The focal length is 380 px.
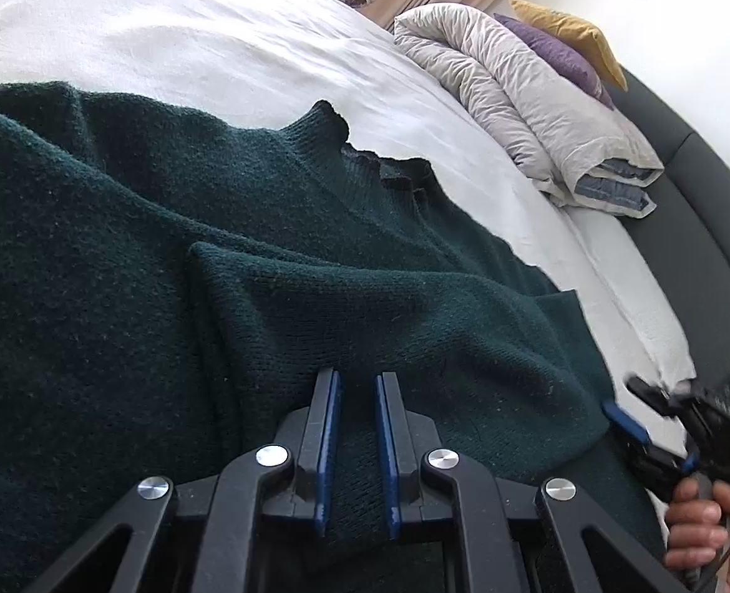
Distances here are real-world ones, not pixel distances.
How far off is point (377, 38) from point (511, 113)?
0.452m

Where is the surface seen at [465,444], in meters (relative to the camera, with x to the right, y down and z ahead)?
(0.043, 0.064, 0.153)

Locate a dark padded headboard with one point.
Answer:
(716, 233)

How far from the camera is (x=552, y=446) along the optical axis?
7.49 inches

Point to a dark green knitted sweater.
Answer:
(86, 270)

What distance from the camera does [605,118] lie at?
0.912 m

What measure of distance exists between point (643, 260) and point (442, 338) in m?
1.396

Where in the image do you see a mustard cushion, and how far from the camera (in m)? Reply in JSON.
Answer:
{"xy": [573, 33], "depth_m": 0.975}

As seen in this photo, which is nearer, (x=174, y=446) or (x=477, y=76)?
(x=174, y=446)

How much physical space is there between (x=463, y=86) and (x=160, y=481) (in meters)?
1.292

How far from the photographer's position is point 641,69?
135.3cm

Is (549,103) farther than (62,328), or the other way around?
(549,103)

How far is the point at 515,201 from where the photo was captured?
59.9 centimetres

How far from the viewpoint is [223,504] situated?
0.061 metres

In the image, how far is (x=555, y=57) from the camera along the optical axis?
965 millimetres

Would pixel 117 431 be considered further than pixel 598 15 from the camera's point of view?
No

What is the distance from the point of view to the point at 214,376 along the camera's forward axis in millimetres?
102

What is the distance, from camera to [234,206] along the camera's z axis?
136 millimetres

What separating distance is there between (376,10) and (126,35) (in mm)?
2224

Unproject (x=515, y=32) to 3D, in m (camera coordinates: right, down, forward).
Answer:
(0.533, -0.918, 1.037)
